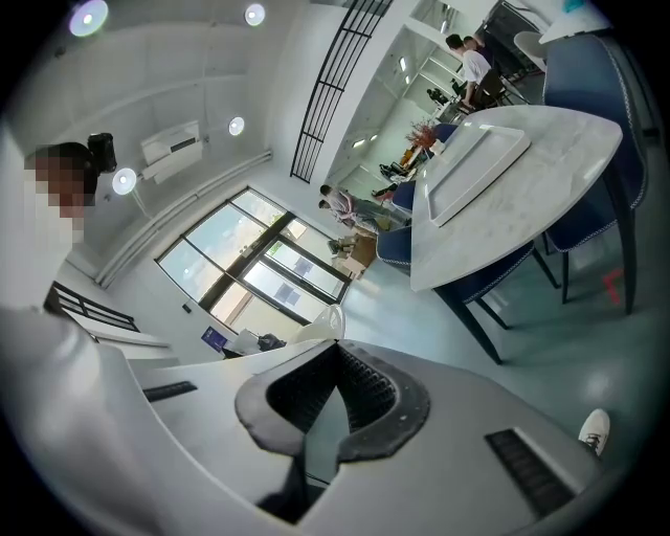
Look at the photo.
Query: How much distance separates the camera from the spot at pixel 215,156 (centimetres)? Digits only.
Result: 328.0
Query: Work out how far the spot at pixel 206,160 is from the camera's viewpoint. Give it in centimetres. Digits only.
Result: 313.8
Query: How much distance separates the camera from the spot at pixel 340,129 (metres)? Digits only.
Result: 3.409
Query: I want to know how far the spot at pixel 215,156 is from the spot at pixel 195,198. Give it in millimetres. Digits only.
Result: 1343
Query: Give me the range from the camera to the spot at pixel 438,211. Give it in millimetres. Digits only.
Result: 473
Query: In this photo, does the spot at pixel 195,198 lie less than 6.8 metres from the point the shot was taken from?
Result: Yep.
